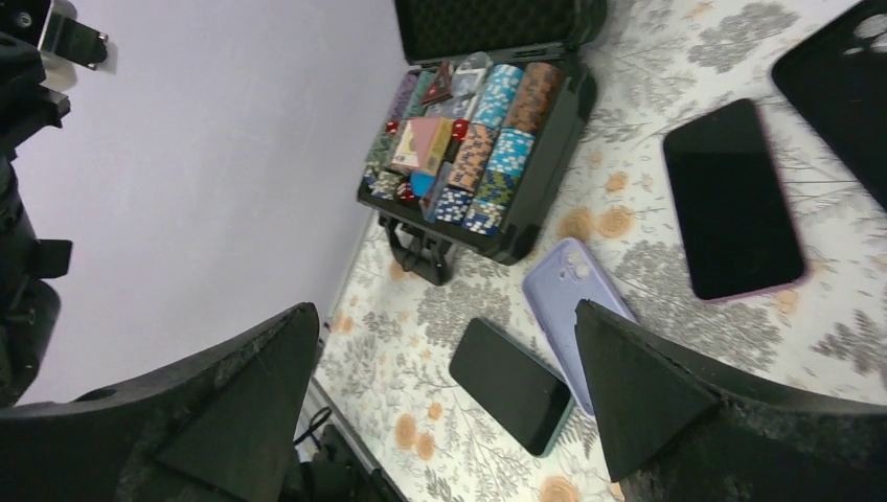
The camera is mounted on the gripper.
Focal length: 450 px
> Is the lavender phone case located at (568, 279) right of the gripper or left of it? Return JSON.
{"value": "right"}
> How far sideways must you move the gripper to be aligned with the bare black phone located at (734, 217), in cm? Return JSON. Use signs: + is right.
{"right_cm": 20.4}
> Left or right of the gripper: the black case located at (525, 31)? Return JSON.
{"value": "right"}
